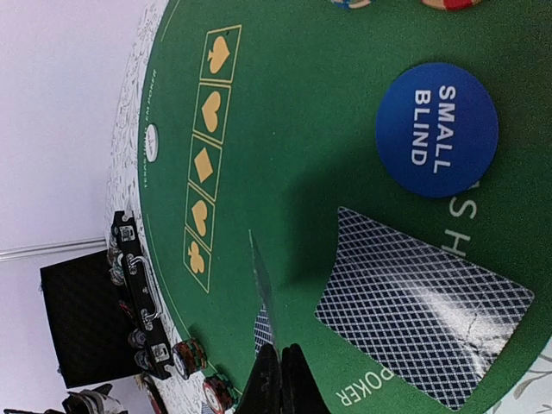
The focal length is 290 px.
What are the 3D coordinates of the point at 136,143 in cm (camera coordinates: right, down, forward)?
(-22.3, -9.8, 42.5)

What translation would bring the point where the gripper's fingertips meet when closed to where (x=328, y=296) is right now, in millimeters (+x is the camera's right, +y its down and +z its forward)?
(24, -7, 47)

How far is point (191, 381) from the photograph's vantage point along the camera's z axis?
1.188 ft

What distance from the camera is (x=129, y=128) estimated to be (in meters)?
0.47

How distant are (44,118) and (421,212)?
2.275 feet

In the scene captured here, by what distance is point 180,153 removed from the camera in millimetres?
270

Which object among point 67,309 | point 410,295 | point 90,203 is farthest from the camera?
point 90,203

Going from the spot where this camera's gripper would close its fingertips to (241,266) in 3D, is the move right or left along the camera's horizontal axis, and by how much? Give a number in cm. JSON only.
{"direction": "left", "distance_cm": 2.7}

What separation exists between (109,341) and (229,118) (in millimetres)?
607

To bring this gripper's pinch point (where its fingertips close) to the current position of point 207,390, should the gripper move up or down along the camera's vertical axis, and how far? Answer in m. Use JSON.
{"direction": "down", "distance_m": 0.132}

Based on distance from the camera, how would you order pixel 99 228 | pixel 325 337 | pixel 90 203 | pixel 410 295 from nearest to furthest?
pixel 410 295 → pixel 325 337 → pixel 90 203 → pixel 99 228

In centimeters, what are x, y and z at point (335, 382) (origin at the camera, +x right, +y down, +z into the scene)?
(3.3, 9.9, 14.3)

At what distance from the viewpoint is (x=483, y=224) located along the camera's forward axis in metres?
0.08

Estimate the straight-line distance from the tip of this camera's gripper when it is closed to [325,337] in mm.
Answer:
62

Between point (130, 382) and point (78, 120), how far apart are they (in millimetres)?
801

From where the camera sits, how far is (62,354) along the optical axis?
0.49 m

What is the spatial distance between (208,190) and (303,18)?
0.15 meters

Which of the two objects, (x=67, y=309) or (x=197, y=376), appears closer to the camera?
(x=197, y=376)

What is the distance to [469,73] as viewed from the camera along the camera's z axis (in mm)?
77

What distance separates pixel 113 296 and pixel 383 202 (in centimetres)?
66.3

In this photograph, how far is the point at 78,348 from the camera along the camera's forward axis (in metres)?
0.51

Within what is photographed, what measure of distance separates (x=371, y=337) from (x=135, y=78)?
49.5 centimetres

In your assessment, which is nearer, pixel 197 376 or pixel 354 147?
pixel 354 147

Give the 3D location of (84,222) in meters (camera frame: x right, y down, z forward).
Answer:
(-0.653, 0.056, 0.847)

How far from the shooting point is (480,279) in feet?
0.27

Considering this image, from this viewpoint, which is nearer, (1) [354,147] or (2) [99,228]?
(1) [354,147]

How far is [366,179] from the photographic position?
12.0cm
